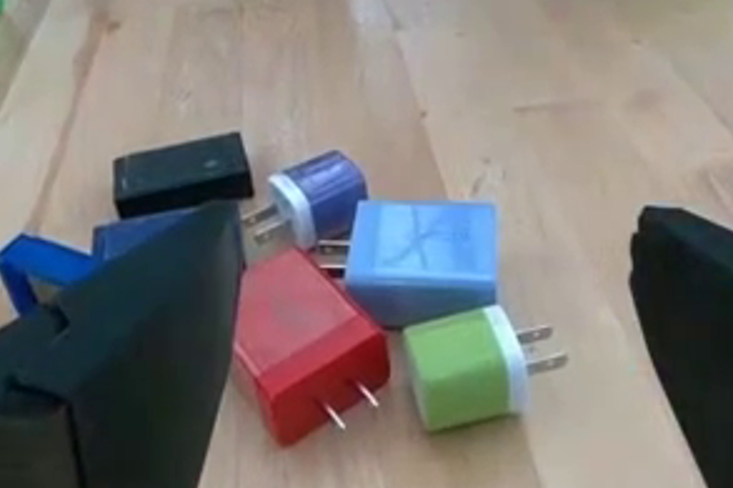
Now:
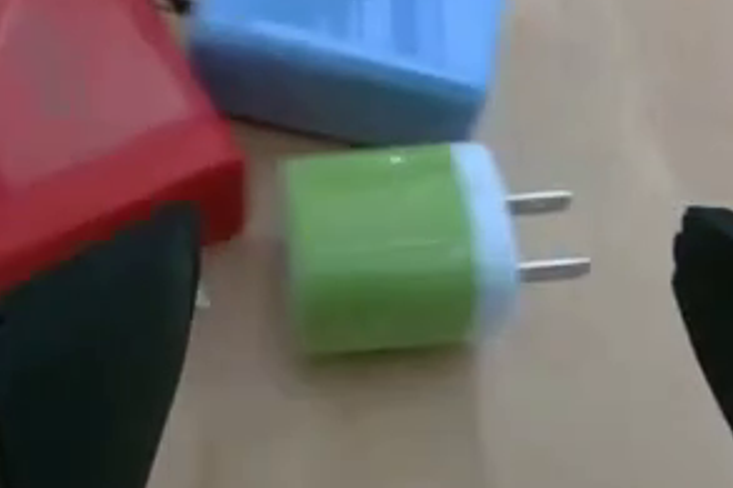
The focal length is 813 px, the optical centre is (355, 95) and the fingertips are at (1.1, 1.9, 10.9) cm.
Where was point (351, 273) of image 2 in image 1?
[441, 379]
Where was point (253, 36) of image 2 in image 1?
[376, 279]
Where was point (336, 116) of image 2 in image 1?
[425, 309]
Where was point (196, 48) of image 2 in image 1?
[349, 290]
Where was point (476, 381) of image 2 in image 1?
[524, 438]
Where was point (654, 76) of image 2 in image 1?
[596, 264]
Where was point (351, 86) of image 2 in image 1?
[429, 292]
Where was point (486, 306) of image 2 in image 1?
[514, 387]
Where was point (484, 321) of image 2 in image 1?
[515, 396]
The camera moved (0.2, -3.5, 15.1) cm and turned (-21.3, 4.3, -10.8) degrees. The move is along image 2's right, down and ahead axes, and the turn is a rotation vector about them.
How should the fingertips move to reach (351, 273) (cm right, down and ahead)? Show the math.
In image 1: (441, 379)
Lens distortion: small
Corrected for the turn = (441, 379) rotated by (21.3, -4.3, 10.8) degrees = (352, 72)
Disparity in y = 72 − 273 = -201 px
Pixels from centre = 72 − 95 = -23 px
Depth = (focal length × move down − pixels from centre × move ahead) / disparity = (813 × (-3.5) − (-23) × 15.1) / (-201) = (-2845.5 − (-347.3)) / (-201) = -2498.2 / (-201) = 12.4 cm
Right of the camera = (x − centre x) × depth / focal length = (351 − 355) × 12.4 / 813 = -0.1 cm
Down from the camera = (y − centre y) × depth / focal length = (273 − 95) × 12.4 / 813 = 2.7 cm
From the fingertips = (right, down, depth) − fingertips = (-0.1, 2.7, 12.4) − (1.1, 1.9, 10.9) = (-1.2, 0.8, 1.5) cm
Would closing now pinch that exact spot? maybe
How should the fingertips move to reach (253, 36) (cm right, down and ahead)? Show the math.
In image 1: (376, 279)
Lens distortion: small
Corrected for the turn = (376, 279) rotated by (21.3, -4.3, 10.8) degrees = (309, -31)
Disparity in y = -31 − 36 = -67 px
Pixels from centre = -31 − 95 = -126 px
Depth = (focal length × move down − pixels from centre × move ahead) / disparity = (813 × (-3.5) − (-126) × 15.1) / (-67) = (-2845.5 − (-1902.6)) / (-67) = -942.9 / (-67) = 14.1 cm
Right of the camera = (x − centre x) × depth / focal length = (253 − 355) × 14.1 / 813 = -1.8 cm
Down from the camera = (y − centre y) × depth / focal length = (36 − 95) × 14.1 / 813 = -1.0 cm
From the fingertips = (right, down, depth) − fingertips = (-1.8, -1.0, 14.1) − (1.1, 1.9, 10.9) = (-2.9, -2.9, 3.2) cm
Would closing now pinch that exact spot? no
